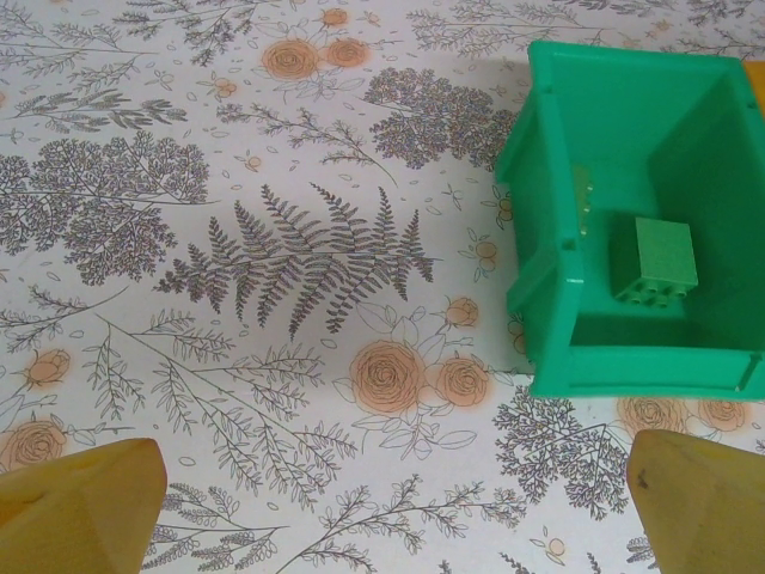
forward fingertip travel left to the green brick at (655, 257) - 167 mm
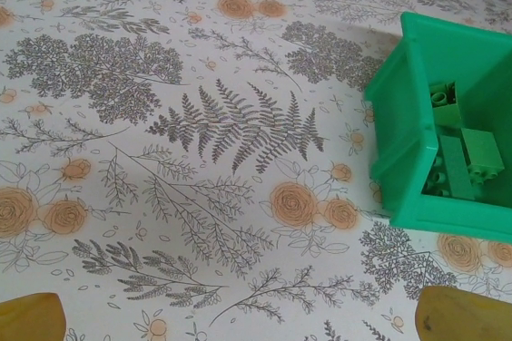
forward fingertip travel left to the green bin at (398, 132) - 215 mm
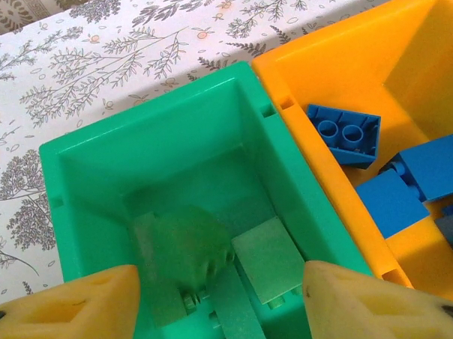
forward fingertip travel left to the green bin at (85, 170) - 79 mm
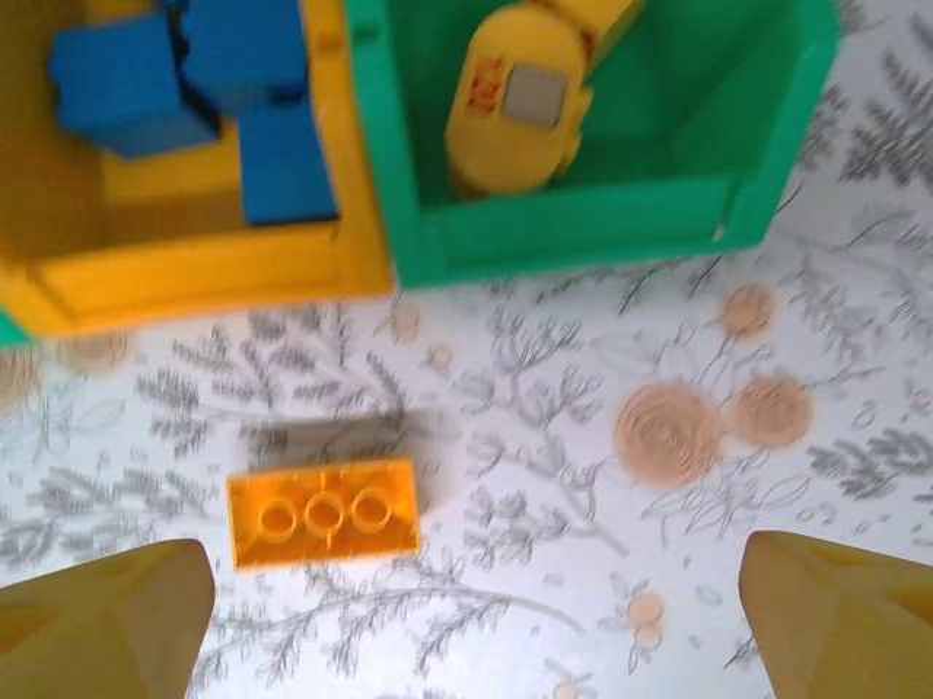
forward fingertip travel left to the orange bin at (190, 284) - 101 mm
